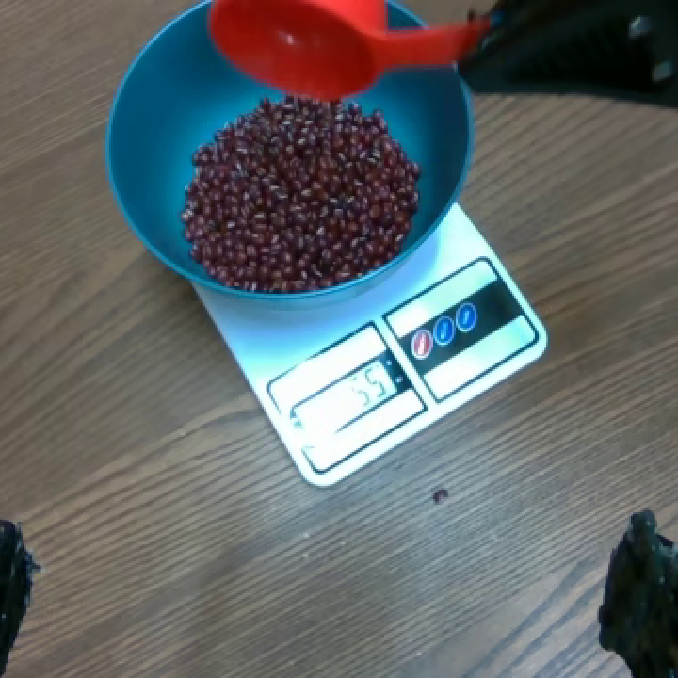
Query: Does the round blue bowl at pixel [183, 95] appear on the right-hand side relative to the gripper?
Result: No
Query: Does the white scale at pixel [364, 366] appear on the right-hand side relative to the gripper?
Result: Yes
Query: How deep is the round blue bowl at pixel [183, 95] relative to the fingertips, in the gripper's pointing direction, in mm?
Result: 272 mm
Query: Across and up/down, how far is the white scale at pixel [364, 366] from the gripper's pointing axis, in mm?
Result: Right: 21 mm, down: 84 mm
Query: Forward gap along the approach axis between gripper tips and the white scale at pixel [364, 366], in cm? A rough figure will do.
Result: 22 cm
